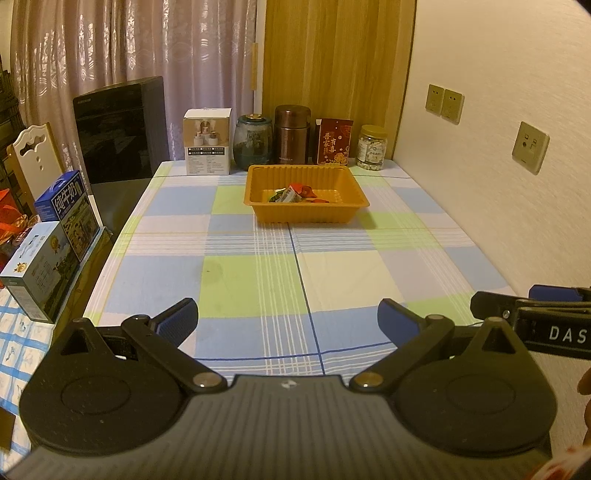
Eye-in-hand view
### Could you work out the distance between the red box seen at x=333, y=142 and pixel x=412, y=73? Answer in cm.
It comes to 40.3 cm.

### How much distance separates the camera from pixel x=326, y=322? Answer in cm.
41.5 cm, roughly.

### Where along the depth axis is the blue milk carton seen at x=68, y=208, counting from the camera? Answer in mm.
Estimated at 746 mm.

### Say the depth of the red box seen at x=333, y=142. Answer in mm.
The depth is 837 mm.

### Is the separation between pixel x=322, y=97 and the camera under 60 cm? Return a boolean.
false

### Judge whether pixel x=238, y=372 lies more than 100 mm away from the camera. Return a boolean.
true

